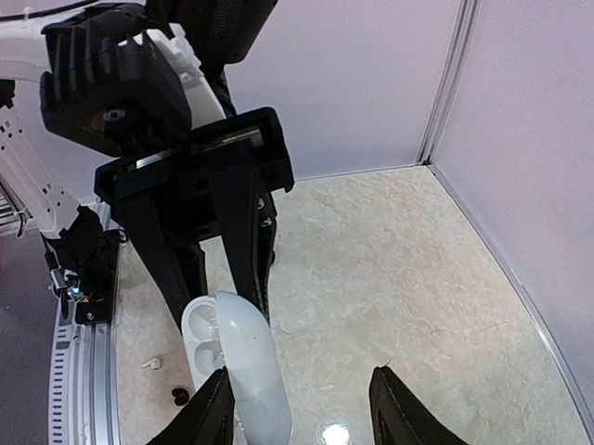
Gripper needs to go left or right to reach the lid @ (x=255, y=371)? Tell me briefly.
Easy: left.
